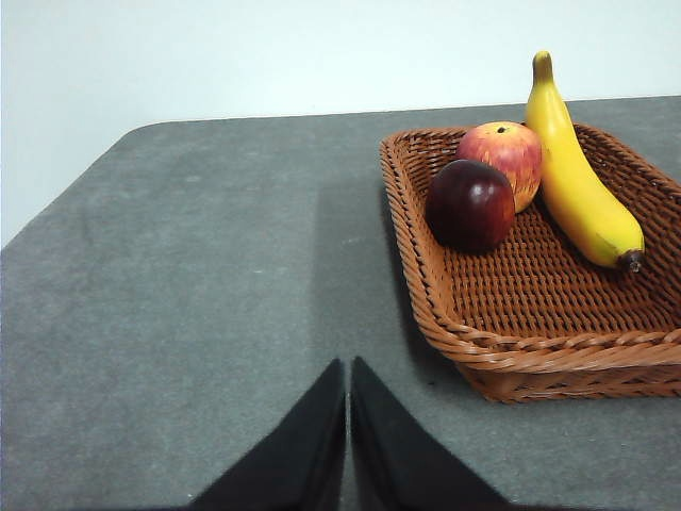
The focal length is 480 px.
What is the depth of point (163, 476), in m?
0.229
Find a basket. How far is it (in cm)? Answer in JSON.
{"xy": [535, 322], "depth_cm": 29.5}
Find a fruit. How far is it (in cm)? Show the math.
Location: (504, 144)
Opposite edges: (476, 126), (539, 185)
Apparent size = √((539 - 476)² + (185 - 126)²) = 86 px
True size ≈ 6.9 cm
Distance from the camera = focal length · true size / apparent size = 480 · 6.9 / 86 = 38.5 cm
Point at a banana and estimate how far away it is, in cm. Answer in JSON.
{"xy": [597, 223], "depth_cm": 32.3}
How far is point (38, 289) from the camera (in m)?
0.364
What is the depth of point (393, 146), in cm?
42.0
